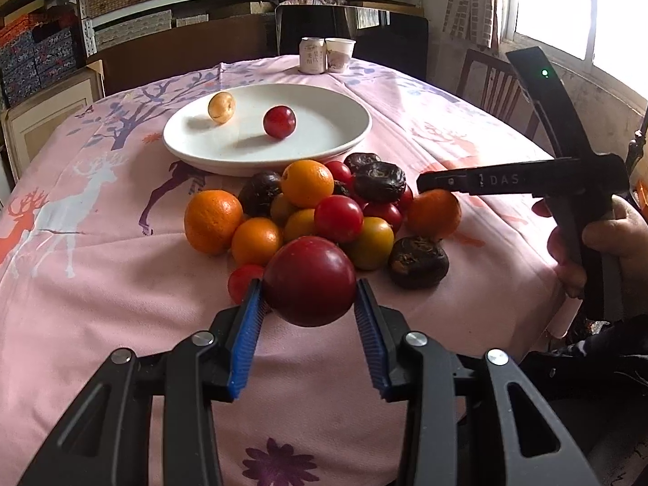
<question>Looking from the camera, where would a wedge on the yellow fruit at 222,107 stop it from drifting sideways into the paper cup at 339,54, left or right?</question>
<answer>Right.</answer>
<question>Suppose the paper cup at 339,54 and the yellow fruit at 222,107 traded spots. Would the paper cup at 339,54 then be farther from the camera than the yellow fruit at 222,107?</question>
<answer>No.</answer>
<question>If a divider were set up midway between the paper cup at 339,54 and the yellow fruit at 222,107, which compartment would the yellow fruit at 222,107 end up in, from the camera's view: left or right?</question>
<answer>Left.</answer>
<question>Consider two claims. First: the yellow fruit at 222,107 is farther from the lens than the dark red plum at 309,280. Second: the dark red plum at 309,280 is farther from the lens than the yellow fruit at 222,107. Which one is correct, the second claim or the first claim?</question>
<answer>The first claim.</answer>
